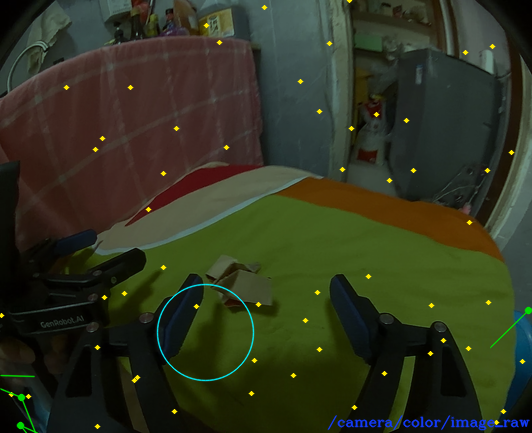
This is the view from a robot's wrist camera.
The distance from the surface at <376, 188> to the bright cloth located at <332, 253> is 44.4 inches.
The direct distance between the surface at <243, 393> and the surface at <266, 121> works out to 25.6 inches.
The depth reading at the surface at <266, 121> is 23.1 inches.
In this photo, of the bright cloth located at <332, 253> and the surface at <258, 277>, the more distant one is the bright cloth located at <332, 253>.
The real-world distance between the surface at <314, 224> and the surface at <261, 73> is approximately 21.0 inches.
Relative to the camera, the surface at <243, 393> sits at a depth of 3.6 inches.
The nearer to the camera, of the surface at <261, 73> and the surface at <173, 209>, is the surface at <173, 209>.
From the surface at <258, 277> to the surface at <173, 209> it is 5.9 inches.
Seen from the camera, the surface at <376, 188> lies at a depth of 42.7 inches.
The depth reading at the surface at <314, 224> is 7.5 inches.
